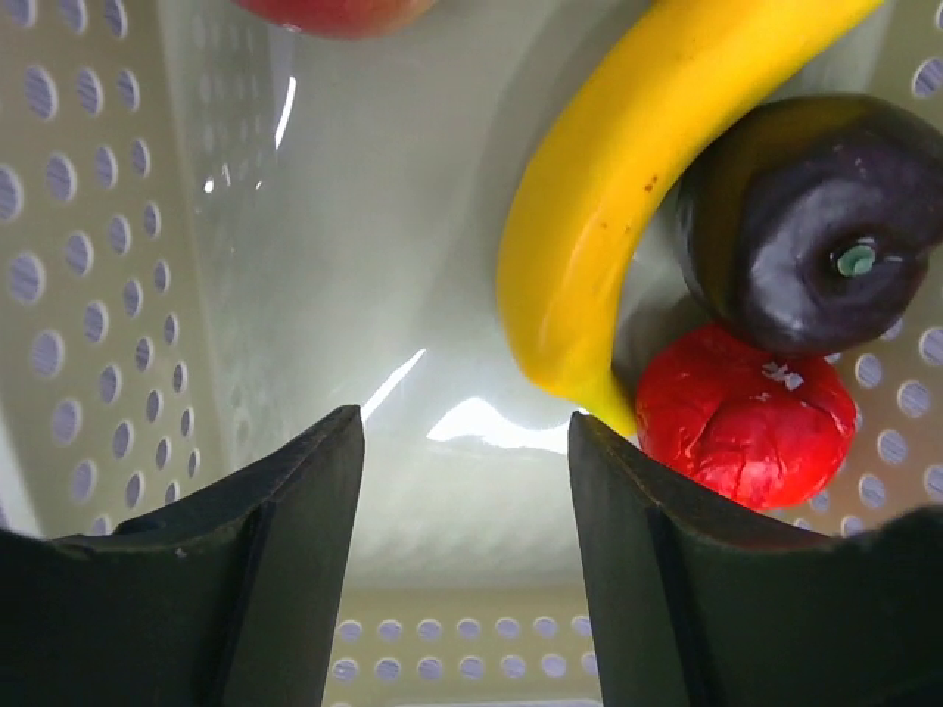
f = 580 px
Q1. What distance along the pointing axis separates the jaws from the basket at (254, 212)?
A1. Around 5.5 cm to go.

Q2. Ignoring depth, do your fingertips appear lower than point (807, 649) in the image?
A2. No.

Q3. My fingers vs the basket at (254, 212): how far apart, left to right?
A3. Best guess: 6.1 cm left.

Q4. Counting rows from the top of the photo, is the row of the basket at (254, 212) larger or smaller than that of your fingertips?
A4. The row number is smaller for the basket at (254, 212).

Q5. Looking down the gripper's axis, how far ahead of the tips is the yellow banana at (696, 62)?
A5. Something like 4.3 cm.

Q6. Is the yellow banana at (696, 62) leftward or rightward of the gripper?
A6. Right, judging by the image.

